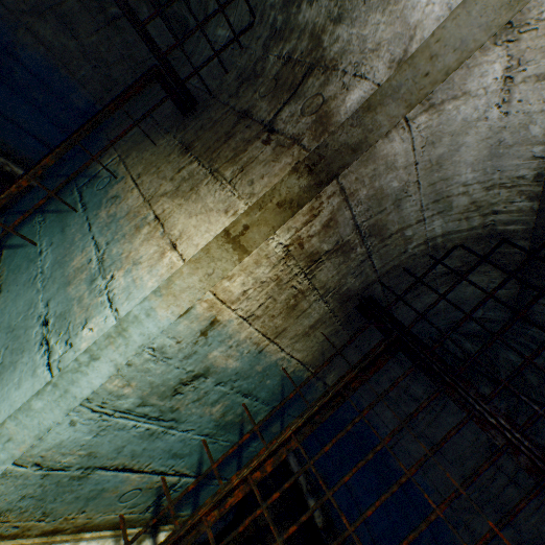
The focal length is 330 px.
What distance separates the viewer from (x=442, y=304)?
2380 millimetres

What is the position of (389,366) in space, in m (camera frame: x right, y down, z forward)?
(1.95, 1.55, 5.50)

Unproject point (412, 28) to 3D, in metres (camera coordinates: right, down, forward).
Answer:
(0.48, -0.83, 1.09)

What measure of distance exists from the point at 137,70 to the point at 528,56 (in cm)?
522

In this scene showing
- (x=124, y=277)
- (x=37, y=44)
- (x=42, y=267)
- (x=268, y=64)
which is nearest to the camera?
(x=124, y=277)

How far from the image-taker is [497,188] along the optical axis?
1458 mm

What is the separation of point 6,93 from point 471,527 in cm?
708

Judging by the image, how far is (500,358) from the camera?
3.60 metres

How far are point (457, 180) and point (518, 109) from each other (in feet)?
1.16

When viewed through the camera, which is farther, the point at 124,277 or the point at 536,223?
the point at 536,223

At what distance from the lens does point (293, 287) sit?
5.18 ft

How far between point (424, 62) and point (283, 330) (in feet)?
4.21

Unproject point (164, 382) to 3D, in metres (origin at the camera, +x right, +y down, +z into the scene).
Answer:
(-0.47, 0.48, 1.50)

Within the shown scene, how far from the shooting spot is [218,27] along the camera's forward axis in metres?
2.22

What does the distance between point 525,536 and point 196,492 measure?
282 centimetres

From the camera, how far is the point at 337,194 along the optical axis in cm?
136

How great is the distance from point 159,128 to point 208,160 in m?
0.71

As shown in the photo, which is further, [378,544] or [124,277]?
[378,544]

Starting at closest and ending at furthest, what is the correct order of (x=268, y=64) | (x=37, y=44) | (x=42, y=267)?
(x=268, y=64)
(x=42, y=267)
(x=37, y=44)

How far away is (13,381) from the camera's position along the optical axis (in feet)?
4.65

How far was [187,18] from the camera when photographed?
3.91 m

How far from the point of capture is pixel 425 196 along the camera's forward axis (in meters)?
1.51

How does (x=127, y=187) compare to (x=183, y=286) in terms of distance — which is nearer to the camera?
(x=183, y=286)
